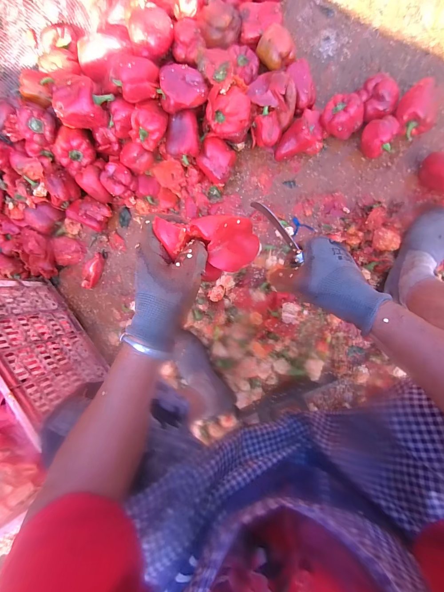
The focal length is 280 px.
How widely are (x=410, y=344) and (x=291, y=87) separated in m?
0.635

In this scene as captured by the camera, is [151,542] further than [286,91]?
No

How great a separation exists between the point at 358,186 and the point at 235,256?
1.843 feet

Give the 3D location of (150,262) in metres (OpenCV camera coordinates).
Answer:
(-0.070, -0.033, 0.276)

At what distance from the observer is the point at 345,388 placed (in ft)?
2.378

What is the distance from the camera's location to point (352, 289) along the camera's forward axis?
0.963ft

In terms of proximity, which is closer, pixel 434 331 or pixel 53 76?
pixel 434 331

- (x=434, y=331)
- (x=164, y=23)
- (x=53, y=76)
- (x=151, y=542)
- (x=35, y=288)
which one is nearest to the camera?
(x=434, y=331)

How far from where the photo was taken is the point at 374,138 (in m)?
0.642

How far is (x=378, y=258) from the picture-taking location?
2.191 ft

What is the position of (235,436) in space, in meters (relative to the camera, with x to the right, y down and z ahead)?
(0.021, 0.217, 0.429)

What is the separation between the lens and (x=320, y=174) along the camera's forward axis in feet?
2.343

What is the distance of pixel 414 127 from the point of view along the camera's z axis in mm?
653

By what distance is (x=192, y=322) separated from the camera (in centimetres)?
72.4

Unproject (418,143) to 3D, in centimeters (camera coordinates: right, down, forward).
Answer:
(48.0, -37.2, 68.0)

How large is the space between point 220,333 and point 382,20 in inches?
34.81

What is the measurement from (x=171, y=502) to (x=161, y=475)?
3.2cm

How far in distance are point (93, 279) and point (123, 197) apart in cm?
25.5

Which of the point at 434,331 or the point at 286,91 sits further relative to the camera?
the point at 286,91

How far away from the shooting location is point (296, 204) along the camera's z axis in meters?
0.724

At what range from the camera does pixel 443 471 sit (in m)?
0.298

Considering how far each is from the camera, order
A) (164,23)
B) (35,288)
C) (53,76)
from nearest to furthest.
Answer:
(164,23), (53,76), (35,288)

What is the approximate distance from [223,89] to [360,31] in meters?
0.419
